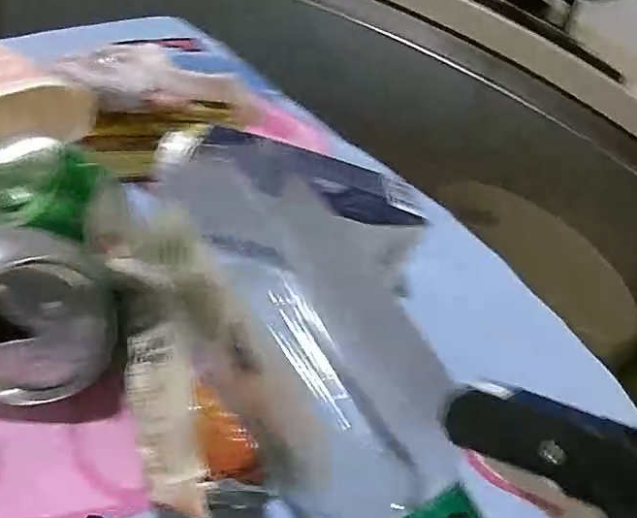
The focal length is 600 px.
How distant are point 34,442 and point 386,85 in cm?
65.0

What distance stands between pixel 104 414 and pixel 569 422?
15.7 cm

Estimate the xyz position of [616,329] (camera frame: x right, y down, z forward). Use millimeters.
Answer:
(285, 56, 516)

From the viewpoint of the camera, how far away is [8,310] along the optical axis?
0.162 m

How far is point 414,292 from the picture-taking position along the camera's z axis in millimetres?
339

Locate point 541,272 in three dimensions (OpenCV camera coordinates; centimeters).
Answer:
(23.7, 0.7, 60.5)

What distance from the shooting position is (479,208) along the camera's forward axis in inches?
23.22

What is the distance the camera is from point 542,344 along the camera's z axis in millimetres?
352

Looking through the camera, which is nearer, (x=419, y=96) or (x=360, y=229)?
(x=360, y=229)

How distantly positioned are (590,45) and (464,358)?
1034 millimetres

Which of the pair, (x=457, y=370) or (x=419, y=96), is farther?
(x=419, y=96)

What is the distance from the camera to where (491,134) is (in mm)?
717

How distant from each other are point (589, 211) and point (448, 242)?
1.363 ft

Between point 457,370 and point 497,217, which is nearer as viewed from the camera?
point 457,370

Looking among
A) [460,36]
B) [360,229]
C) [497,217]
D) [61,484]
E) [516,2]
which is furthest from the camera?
[516,2]

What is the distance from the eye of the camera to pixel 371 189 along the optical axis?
0.302m

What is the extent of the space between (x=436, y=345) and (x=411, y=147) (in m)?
0.493

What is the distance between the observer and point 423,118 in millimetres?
737

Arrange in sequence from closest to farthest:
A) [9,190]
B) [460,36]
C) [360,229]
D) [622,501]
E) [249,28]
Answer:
[622,501]
[9,190]
[360,229]
[460,36]
[249,28]

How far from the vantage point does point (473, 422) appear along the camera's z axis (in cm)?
17.5

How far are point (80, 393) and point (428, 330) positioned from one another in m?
0.185

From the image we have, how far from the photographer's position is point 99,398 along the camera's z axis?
20.4 centimetres

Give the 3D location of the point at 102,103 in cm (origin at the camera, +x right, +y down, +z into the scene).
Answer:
(-10.5, -8.1, 27.8)
